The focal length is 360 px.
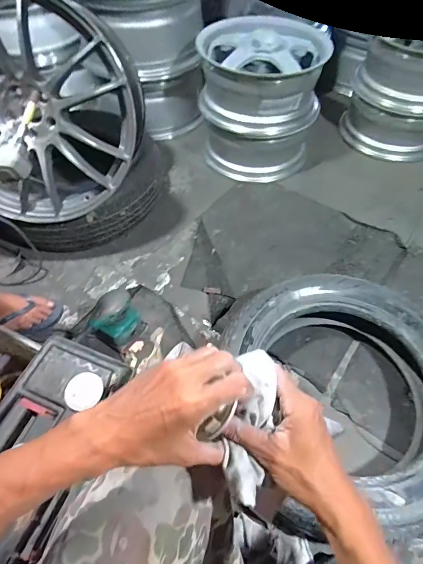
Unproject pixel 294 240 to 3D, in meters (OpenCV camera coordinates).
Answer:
(0.264, -0.133, 1.143)

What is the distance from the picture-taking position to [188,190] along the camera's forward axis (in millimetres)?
1322

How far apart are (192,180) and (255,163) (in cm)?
25.0

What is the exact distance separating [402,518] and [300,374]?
346mm

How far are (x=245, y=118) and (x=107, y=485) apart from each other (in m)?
1.128

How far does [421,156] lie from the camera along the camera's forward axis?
1461mm

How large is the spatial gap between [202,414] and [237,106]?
1106 millimetres

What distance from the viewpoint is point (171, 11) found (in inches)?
50.94

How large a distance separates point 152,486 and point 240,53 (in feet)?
3.923

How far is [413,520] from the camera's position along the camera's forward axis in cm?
58.9

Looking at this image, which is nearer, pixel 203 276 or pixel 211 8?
pixel 203 276

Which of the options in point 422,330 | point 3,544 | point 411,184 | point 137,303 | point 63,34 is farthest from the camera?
point 63,34

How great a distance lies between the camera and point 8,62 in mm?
831

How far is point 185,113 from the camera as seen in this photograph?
1535mm

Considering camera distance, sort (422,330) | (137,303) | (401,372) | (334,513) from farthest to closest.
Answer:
(137,303), (401,372), (422,330), (334,513)

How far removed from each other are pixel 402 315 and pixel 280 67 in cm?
78.5

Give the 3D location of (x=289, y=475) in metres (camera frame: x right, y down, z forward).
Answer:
(0.070, 0.175, 0.322)

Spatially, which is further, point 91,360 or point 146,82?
point 146,82

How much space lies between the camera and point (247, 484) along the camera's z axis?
32.7 cm

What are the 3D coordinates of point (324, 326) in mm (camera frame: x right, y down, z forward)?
(297, 117, 938)

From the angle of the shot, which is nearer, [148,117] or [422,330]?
[422,330]

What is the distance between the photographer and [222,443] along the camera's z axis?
0.345m

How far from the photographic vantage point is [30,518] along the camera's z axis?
54.9 centimetres
